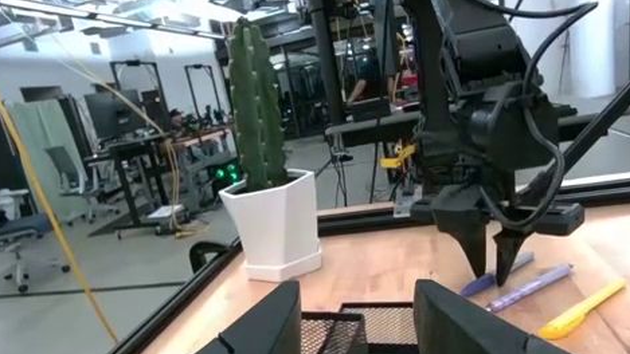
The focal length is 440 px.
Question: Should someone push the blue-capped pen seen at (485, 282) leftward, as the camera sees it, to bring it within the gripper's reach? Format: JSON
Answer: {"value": "yes"}

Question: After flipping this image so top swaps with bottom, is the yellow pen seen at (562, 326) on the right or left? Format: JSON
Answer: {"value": "right"}

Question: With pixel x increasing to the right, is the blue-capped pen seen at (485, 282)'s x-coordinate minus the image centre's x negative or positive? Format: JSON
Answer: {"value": "positive"}

